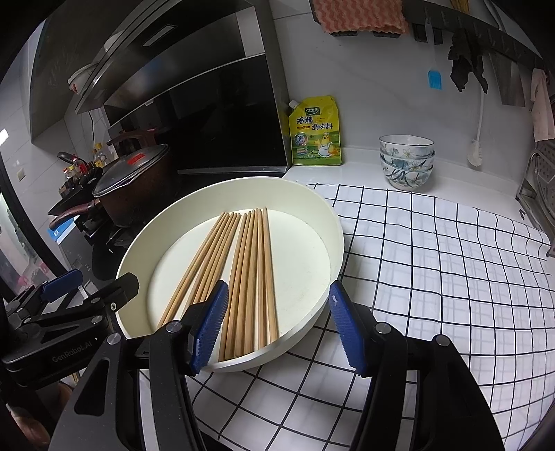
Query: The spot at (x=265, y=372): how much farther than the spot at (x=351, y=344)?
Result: The gap is 0.117 m.
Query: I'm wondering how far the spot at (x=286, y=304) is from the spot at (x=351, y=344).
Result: Roughly 0.156 m in a straight line.
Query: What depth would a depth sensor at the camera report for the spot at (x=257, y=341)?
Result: The spot at (x=257, y=341) sits about 0.198 m away.
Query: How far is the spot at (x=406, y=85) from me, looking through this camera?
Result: The depth is 0.319 m.
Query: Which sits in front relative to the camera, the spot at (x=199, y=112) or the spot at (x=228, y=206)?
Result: The spot at (x=228, y=206).
